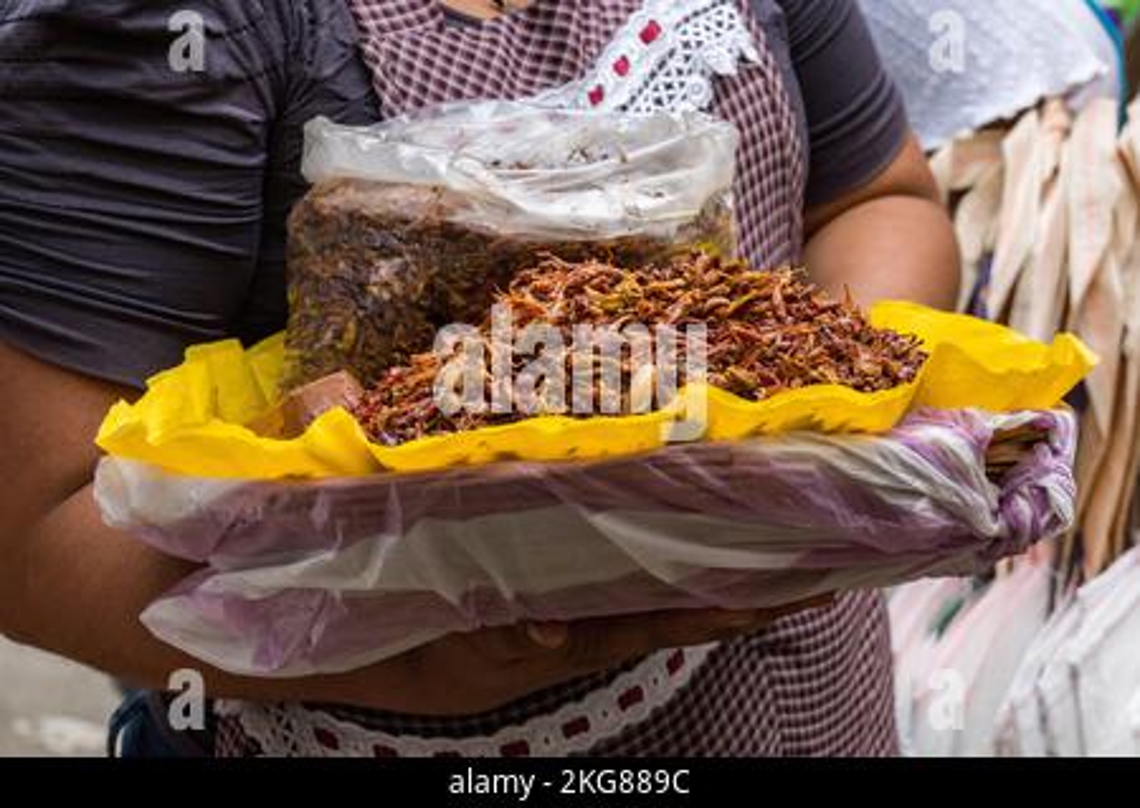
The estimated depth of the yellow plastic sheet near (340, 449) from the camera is 1.48 meters.
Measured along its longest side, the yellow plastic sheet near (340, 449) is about 0.51 meters.
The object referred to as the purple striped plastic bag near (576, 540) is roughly 0.49 meters long.
